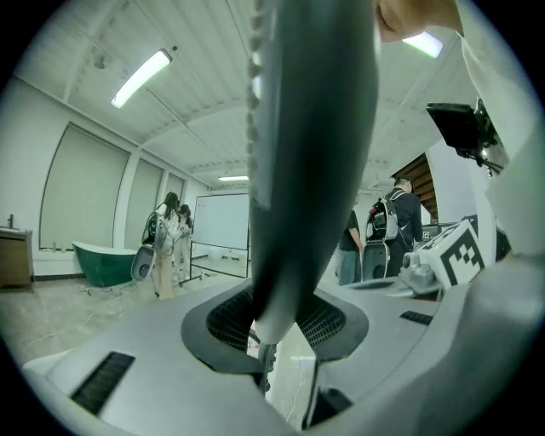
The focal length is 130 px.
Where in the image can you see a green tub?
[106,260]

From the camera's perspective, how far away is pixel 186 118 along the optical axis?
1898 mm

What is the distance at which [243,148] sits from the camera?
10.818 feet
